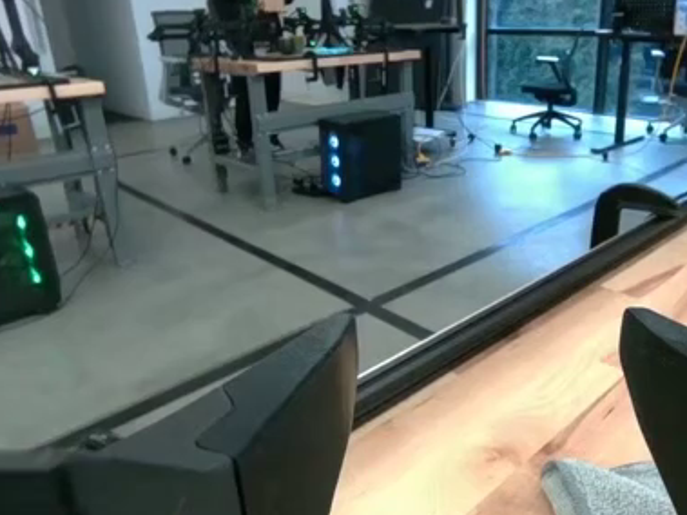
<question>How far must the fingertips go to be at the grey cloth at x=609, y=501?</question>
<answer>0.220 meters in a straight line.</answer>
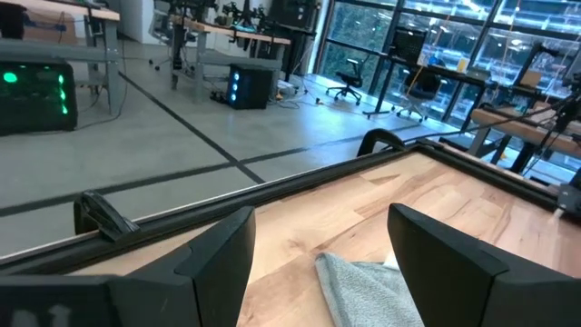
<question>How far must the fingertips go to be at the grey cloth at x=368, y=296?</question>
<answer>0.198 meters in a straight line.</answer>
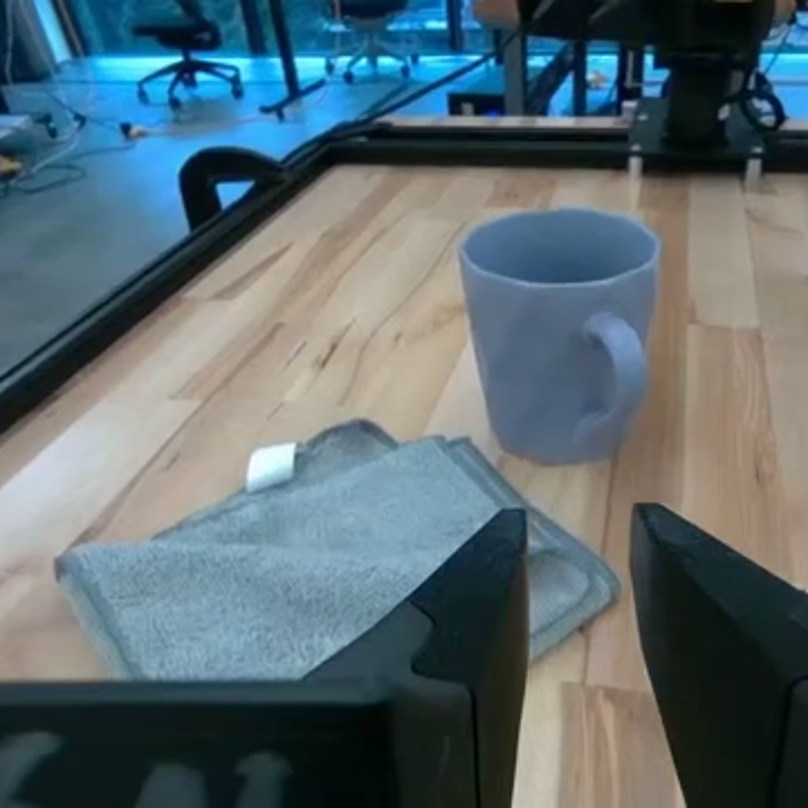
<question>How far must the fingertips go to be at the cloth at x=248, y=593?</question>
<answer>0.194 meters in a straight line.</answer>
